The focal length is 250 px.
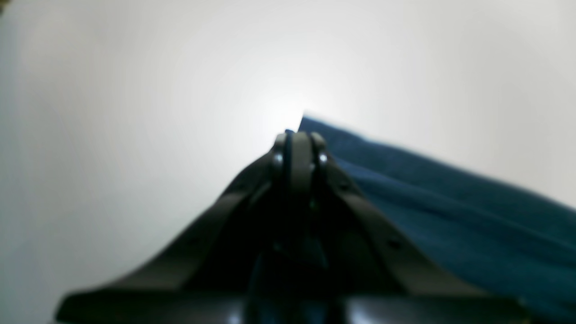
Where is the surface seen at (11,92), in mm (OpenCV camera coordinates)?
(-230, -59, 194)

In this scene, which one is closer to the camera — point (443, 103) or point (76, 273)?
point (76, 273)

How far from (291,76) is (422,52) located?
0.14m

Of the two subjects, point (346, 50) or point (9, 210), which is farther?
point (346, 50)

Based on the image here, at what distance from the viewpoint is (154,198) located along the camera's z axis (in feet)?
0.58

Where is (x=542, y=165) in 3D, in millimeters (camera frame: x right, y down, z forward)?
(207, 1, 199)

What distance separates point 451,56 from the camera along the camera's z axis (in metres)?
0.24

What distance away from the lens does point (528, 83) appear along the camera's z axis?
0.24m

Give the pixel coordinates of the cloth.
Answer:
(449,211)

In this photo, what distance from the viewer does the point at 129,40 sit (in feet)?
0.71

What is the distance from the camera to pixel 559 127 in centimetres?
21.6

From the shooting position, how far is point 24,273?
0.498ft

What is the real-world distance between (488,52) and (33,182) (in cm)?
42.1

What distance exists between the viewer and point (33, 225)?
164mm

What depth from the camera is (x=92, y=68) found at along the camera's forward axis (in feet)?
0.68

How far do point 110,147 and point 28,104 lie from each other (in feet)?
0.27

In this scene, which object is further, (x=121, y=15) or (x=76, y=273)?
(x=121, y=15)

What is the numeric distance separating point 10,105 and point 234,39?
191 mm
